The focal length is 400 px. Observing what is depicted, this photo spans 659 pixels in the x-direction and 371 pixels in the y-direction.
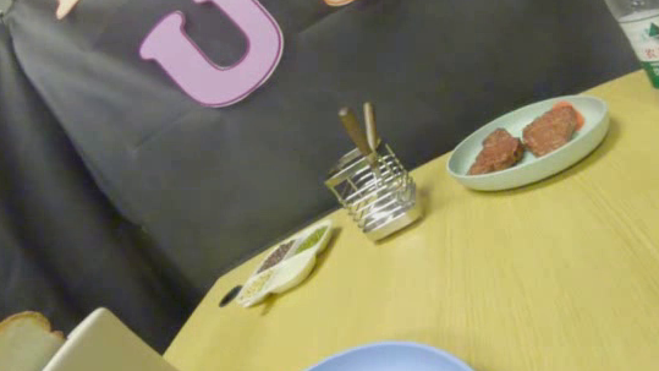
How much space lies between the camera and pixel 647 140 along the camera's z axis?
0.307m

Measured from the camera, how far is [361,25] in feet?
2.289

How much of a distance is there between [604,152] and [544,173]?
0.248 feet

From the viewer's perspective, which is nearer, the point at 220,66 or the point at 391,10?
the point at 391,10

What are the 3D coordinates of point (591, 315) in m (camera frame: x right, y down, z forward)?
(0.148, 0.079, 0.181)

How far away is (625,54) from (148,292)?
1.190 m

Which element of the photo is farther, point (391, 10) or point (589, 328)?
point (391, 10)

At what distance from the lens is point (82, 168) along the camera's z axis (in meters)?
0.913

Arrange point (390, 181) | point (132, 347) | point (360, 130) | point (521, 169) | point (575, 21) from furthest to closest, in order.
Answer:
point (575, 21) > point (390, 181) > point (360, 130) > point (521, 169) > point (132, 347)

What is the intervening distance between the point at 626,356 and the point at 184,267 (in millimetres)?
1005

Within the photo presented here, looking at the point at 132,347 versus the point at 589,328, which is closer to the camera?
the point at 589,328

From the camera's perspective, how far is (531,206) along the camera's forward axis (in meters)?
0.337

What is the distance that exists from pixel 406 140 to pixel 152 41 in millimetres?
637

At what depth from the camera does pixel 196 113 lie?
0.847m

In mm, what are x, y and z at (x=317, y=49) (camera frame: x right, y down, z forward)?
(-34, -302, 737)

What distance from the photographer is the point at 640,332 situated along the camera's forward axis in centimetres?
14.6

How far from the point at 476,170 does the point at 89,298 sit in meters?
0.868

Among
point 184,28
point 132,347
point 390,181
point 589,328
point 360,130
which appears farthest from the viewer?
point 184,28

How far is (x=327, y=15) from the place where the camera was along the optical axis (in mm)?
705

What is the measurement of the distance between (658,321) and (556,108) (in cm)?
40.3

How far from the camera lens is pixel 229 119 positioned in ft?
2.734

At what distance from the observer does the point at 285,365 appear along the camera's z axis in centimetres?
35.7

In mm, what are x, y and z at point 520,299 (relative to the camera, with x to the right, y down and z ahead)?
(127, 84, 235)
